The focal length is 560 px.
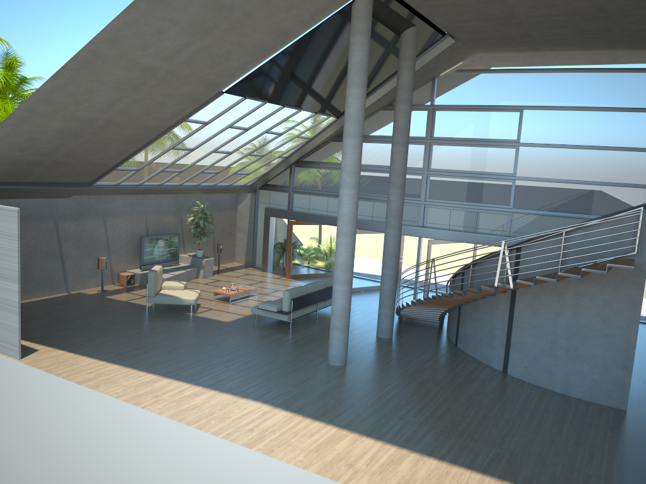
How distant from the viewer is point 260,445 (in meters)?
7.64

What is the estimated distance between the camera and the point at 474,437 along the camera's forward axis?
27.2 feet

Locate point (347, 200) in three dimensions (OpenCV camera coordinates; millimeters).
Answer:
(466, -773, 10469)

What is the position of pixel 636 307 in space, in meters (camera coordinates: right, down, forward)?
(5.27, 1.10, 9.41)

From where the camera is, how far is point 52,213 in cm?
1445

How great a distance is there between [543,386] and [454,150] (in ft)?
24.6

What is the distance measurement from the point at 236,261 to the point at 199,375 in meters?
11.5

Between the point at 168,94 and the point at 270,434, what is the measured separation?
6789 millimetres

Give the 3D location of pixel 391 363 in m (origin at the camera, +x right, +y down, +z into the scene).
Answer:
(1.37, 2.45, 11.22)

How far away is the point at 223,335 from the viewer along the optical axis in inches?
485

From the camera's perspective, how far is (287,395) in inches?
368

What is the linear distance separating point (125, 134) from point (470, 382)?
343 inches

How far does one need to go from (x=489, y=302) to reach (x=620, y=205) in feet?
17.9

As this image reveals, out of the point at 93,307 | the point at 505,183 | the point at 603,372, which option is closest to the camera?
the point at 603,372

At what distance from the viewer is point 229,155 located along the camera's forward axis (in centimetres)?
1559

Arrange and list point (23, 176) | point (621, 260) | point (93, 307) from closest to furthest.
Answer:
point (621, 260)
point (23, 176)
point (93, 307)

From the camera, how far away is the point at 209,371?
10185mm

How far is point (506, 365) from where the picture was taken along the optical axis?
36.2 feet

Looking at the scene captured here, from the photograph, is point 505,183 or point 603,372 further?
point 505,183

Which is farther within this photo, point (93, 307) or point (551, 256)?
point (93, 307)

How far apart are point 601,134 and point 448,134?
387 centimetres

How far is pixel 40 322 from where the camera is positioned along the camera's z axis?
12370 millimetres

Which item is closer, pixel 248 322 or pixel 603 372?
pixel 603 372
